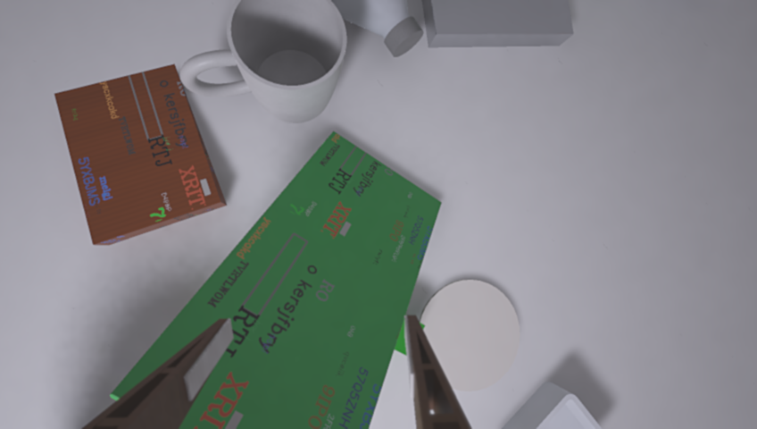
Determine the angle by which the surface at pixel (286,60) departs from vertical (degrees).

90°

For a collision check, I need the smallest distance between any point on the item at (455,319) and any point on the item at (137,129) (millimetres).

182 millimeters

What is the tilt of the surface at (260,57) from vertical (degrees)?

8°

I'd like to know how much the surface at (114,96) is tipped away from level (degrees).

9°

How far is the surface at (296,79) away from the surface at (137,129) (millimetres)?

127 millimeters

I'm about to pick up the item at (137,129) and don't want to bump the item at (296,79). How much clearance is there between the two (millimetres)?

22 millimeters

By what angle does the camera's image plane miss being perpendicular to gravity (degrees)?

12°

